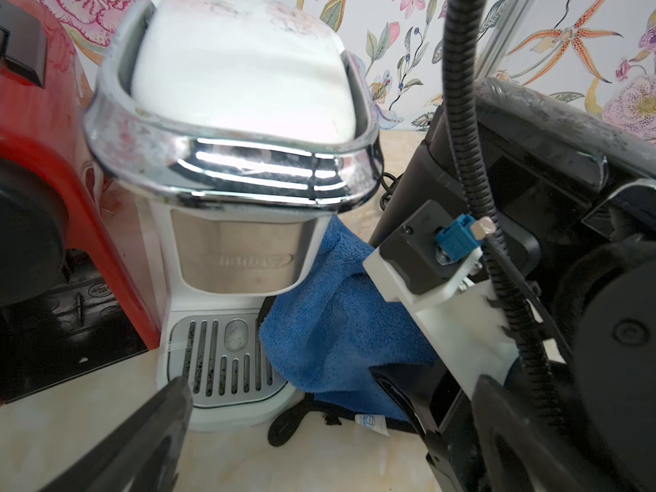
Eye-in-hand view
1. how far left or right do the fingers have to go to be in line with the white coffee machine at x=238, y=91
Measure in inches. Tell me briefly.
Best guess: 1.2 in left.
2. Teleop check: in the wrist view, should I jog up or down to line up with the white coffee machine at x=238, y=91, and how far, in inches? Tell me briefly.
Target offset 3.3 in up.
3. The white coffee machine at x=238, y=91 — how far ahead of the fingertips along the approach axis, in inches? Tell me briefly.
1.4 in along the approach axis.
